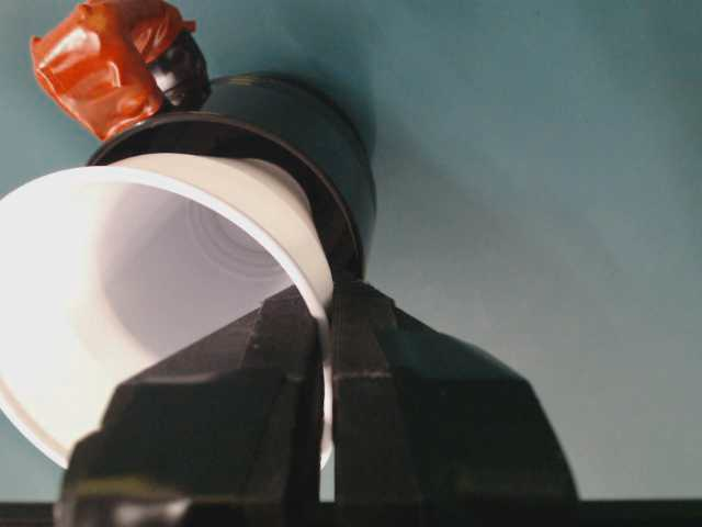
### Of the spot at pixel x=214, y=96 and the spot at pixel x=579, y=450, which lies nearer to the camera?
The spot at pixel x=214, y=96.

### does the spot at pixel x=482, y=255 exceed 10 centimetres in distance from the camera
Yes.

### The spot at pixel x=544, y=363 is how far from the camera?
24.0 centimetres.

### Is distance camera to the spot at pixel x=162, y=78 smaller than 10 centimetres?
No.

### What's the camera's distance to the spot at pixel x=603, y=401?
24.5 centimetres.

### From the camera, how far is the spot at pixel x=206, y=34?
19.9 centimetres.

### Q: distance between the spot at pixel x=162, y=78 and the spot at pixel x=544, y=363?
15.5 centimetres.

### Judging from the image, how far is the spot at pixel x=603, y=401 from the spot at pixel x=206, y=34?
18.1 centimetres.

